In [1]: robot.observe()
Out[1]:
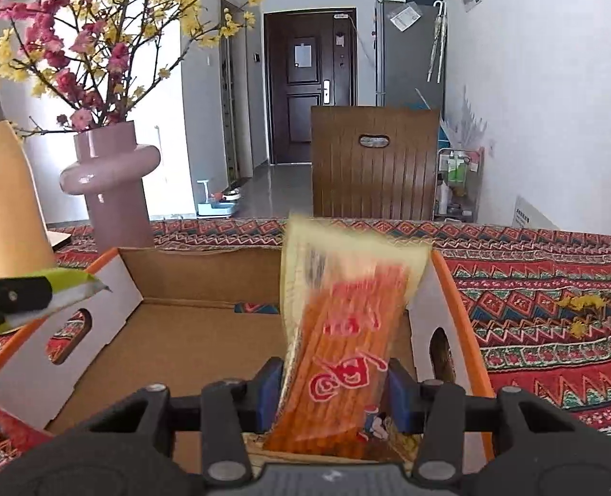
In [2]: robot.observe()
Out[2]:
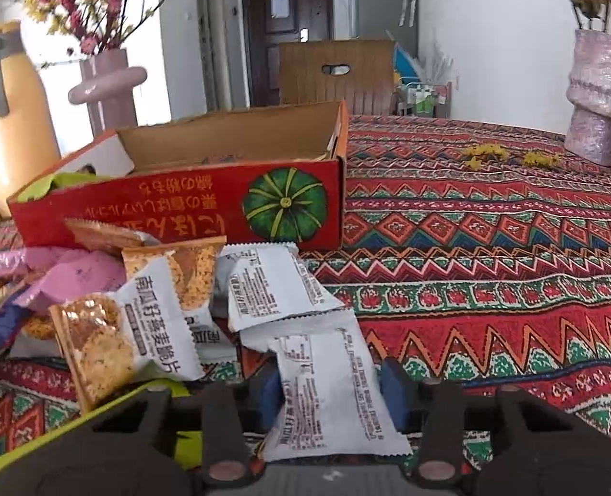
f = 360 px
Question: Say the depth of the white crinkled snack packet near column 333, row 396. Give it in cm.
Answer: The camera's distance to the white crinkled snack packet near column 333, row 396 comes out to 14.5 centimeters.

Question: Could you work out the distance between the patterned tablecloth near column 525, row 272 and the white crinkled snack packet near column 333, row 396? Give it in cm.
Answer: Going straight from the patterned tablecloth near column 525, row 272 to the white crinkled snack packet near column 333, row 396 covers 16.9 centimeters.

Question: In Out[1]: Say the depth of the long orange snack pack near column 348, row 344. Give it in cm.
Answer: Looking through the camera, the long orange snack pack near column 348, row 344 is about 13.1 centimeters away.

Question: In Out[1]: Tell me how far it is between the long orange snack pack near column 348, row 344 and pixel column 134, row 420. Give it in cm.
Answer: The real-world distance between the long orange snack pack near column 348, row 344 and pixel column 134, row 420 is approximately 8.2 centimeters.

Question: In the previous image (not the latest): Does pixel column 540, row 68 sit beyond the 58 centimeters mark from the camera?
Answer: Yes

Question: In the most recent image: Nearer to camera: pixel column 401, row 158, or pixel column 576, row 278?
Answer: Measured from the camera, the closer of pixel column 401, row 158 and pixel column 576, row 278 is pixel column 576, row 278.

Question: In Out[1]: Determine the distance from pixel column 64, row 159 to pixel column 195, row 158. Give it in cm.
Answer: The vector from pixel column 64, row 159 to pixel column 195, row 158 has a length of 135.6 centimeters.

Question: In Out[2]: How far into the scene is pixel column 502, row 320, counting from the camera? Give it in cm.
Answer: The camera is separated from pixel column 502, row 320 by 18.3 centimeters.

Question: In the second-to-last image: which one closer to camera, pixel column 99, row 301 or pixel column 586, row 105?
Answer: Of pixel column 586, row 105 and pixel column 99, row 301, the one nearer the lens is pixel column 99, row 301.

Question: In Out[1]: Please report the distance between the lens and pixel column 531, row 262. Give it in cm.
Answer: The camera is separated from pixel column 531, row 262 by 41.7 centimeters.

